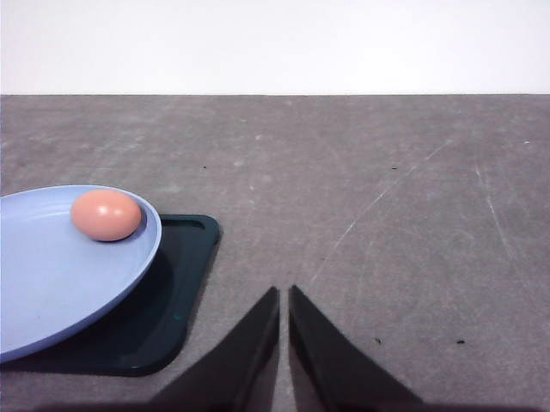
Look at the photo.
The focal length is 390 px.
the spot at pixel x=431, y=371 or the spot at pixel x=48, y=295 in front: The spot at pixel x=431, y=371.
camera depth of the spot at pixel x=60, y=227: 35 cm.
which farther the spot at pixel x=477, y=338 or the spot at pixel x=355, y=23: The spot at pixel x=355, y=23.
